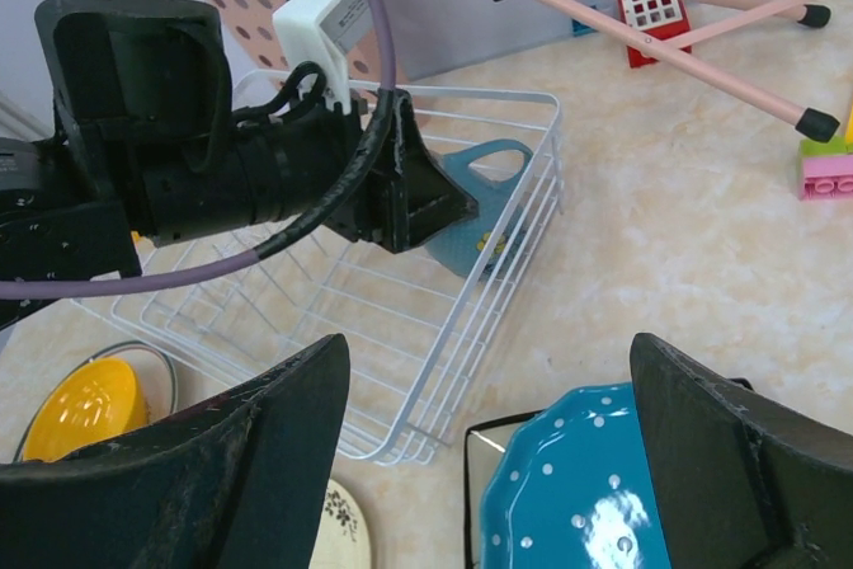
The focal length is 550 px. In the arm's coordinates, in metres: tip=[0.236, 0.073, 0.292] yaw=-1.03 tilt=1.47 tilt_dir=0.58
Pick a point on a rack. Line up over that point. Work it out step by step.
Rack: pixel (415, 315)
Where the gripper would land: (626, 514)
Offset right in the picture ≈ -0.176 m
Offset up in the picture ≈ 0.187 m
Picture right, in the arm's axes = (cos(yaw), sin(yaw)) = (cos(-1.03), sin(-1.03)) = (0.515, -0.857)
Picture up, in the arm's axes = (-sin(yaw), cos(yaw)) = (0.857, 0.515)
Move = offset right × picture right + offset up × picture up = -0.176 × (0.515, -0.857) + 0.187 × (0.857, 0.515) = (0.070, 0.247) m
Target = tip + move = (0.236, 0.073) + (0.070, 0.247) = (0.306, 0.320) m
Distance to move = √(0.070² + 0.247²) = 0.257 m
Lined up before moving (within 0.02 m)? 0.257 ≥ 0.02, so no
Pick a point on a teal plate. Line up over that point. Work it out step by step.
Teal plate: pixel (569, 506)
Where the gripper would land: (626, 514)
Offset right in the picture ≈ -0.036 m
Offset up in the picture ≈ 0.008 m
Picture right, in the arm's axes = (cos(yaw), sin(yaw)) = (cos(-1.03), sin(-1.03)) = (0.515, -0.857)
Picture up, in the arm's axes = (-sin(yaw), cos(yaw)) = (0.857, 0.515)
Move = offset right × picture right + offset up × picture up = -0.036 × (0.515, -0.857) + 0.008 × (0.857, 0.515) = (-0.012, 0.035) m
Target = tip + move = (0.236, 0.073) + (-0.012, 0.035) = (0.224, 0.108) m
Distance to move = √((-0.012)² + 0.035²) = 0.037 m
Lined up before moving (within 0.02 m)? 0.037 ≥ 0.02, so no
